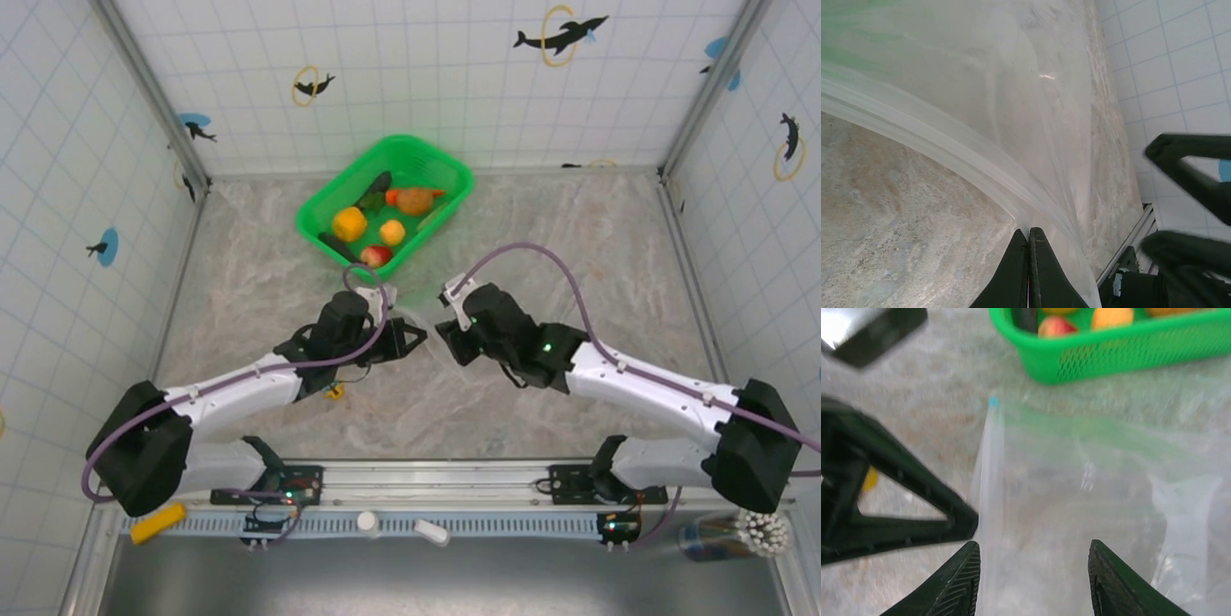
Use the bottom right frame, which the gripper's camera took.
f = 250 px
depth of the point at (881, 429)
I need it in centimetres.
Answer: About 12.1 centimetres from the camera.
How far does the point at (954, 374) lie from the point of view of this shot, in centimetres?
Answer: Depth: 35.7 centimetres.
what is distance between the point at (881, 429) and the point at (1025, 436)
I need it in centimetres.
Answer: Approximately 19.9 centimetres.
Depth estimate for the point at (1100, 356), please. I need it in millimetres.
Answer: Around 289 millimetres.
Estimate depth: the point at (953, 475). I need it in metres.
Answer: I'd say 0.289 metres.
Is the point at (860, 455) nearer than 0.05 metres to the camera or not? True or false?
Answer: False.
